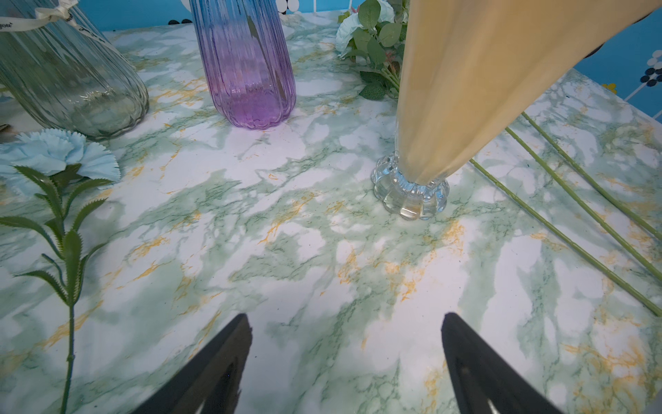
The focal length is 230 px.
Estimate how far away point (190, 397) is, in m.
0.07
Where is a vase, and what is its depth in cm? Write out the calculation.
Position in the image: (244, 53)
Edge pixels: (204, 69), (287, 51)
Size in the image = sqrt((287 - 204)^2 + (69 - 51)^2) = 85 px
True size: about 9.4 cm
Distance from the camera = focal length * true size / size in the image = 230 * 9.4 / 85 = 25.4 cm
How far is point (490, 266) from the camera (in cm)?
24.0
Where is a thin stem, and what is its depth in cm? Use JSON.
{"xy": [518, 200], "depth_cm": 28.3}
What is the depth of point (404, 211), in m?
0.26
